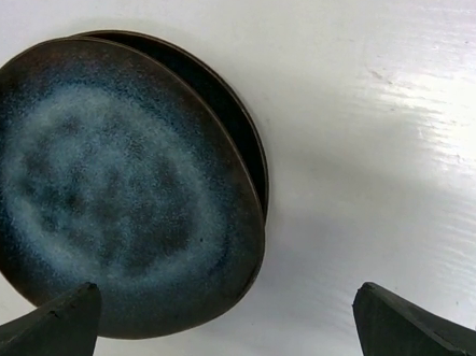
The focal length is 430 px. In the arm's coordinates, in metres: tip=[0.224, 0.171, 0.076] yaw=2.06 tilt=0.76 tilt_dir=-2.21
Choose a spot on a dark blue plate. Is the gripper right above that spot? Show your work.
Dark blue plate: pixel (111, 182)
Where the gripper would land: (291, 240)
Gap right in the image ≈ -0.101 m
Gap up in the image ≈ 0.031 m
Image right, in the arm's axes = (cos(yaw), sin(yaw)) = (cos(2.06), sin(2.06)) = (-0.470, 0.883)
Image up, in the arm's axes = (-sin(yaw), cos(yaw)) = (-0.883, -0.470)
Move = gap right * image right + gap up * image up = -0.101 * (-0.470, 0.883) + 0.031 * (-0.883, -0.470) = (0.020, -0.104) m
New position = tip + move = (0.224, 0.171) + (0.020, -0.104) = (0.244, 0.067) m
Distance to move = sqrt(0.020^2 + (-0.104)^2) = 0.106 m
Lined up (within 0.02 m)? 0.106 >= 0.02, so no
